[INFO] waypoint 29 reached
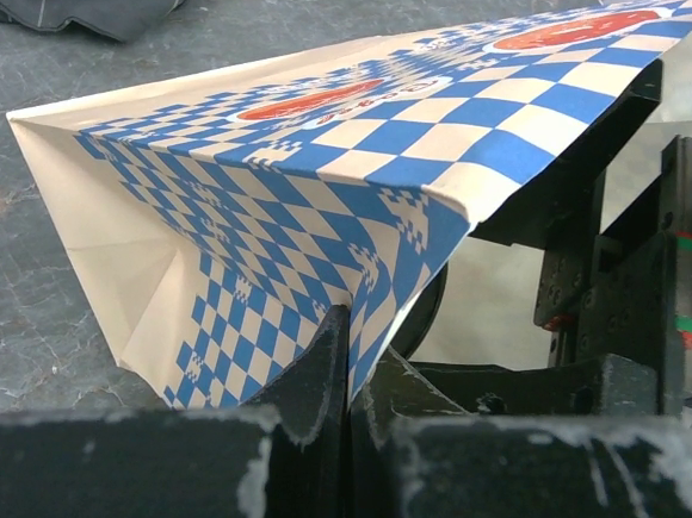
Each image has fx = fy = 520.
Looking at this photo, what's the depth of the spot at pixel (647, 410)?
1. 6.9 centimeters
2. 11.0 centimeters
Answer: 2.
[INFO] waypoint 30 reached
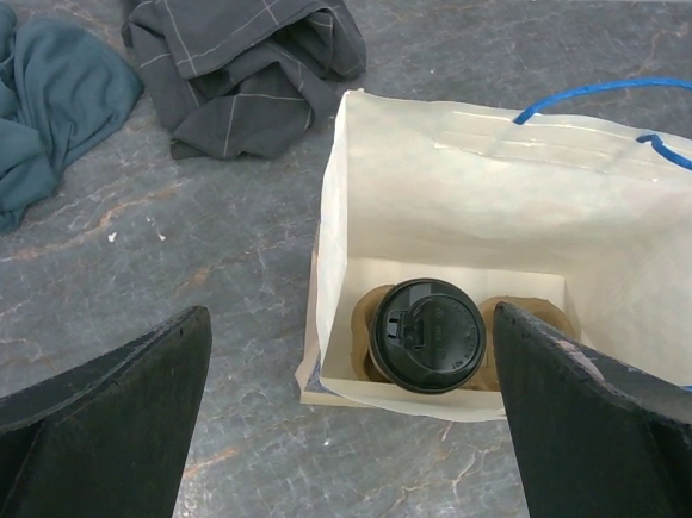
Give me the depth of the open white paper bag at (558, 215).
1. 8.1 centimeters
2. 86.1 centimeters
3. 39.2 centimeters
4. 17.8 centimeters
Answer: 3.
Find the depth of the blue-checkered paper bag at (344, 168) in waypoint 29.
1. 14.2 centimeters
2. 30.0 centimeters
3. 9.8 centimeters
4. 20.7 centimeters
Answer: 3.
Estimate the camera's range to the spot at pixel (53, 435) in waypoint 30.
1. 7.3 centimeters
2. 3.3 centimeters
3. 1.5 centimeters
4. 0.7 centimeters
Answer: 1.
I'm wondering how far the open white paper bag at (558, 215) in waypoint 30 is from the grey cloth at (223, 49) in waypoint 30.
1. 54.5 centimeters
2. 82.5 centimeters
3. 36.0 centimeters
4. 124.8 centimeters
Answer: 3.
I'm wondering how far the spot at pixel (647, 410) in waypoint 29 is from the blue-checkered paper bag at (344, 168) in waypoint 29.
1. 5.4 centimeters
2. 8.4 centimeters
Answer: 2.
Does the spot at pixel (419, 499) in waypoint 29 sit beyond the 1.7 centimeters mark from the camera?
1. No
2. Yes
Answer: 2.
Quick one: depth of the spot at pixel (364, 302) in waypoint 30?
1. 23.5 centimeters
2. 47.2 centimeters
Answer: 2.
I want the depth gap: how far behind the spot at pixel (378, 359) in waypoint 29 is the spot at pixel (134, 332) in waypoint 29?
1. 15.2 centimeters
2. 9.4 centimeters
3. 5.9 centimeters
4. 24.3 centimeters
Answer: 1.
